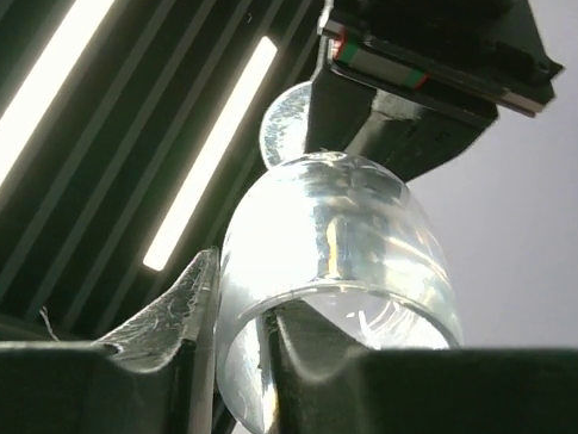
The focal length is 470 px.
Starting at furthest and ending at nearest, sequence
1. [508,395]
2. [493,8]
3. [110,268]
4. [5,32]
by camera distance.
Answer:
[110,268], [5,32], [493,8], [508,395]

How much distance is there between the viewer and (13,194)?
1.48 m

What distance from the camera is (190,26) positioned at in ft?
5.88

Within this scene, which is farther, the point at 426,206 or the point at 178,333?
the point at 426,206

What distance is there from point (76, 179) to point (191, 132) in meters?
0.54

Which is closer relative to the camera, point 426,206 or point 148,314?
point 148,314

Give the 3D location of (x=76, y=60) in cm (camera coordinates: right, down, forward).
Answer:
(-71.9, -53.2, 151.2)

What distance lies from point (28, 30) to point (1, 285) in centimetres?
84.4

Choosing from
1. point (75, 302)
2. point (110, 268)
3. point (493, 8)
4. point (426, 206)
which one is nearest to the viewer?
point (493, 8)

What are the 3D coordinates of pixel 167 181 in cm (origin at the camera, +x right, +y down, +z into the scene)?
(-51.3, -14.8, 193.1)

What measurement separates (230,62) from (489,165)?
1542 mm

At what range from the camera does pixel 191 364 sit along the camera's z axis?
0.238ft

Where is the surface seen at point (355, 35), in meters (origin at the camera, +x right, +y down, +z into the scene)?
(0.020, -0.055, 0.142)

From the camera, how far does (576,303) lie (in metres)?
0.64

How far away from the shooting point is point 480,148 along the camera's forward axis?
80.3 centimetres

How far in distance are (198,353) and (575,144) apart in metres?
0.78

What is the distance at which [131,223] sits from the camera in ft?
6.15

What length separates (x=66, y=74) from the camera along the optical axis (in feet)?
4.89

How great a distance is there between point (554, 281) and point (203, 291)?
66.5cm

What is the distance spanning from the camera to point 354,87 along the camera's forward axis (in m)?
0.16

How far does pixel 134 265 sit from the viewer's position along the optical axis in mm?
1843

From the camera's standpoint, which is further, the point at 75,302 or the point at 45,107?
the point at 75,302

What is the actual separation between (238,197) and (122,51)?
0.85 m
